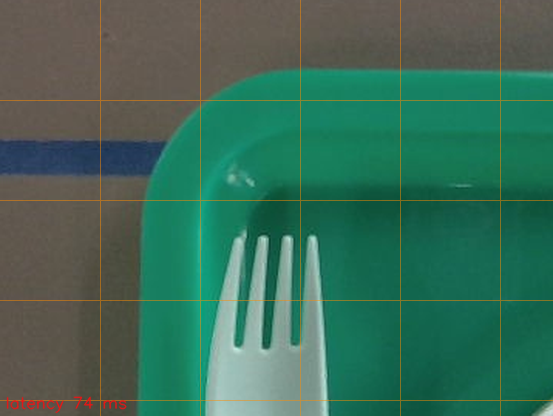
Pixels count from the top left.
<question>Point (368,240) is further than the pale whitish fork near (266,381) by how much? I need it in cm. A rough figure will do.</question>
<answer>4 centimeters</answer>
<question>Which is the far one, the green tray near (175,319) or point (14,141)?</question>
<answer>Point (14,141)</answer>
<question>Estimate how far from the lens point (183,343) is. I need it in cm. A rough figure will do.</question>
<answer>16 centimeters</answer>
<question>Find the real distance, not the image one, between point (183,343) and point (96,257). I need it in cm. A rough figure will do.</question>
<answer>5 centimeters</answer>
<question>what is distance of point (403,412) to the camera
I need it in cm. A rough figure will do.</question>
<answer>19 centimeters</answer>
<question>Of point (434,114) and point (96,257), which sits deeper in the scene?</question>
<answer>Point (96,257)</answer>
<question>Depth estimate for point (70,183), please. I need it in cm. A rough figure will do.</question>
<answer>20 centimeters</answer>
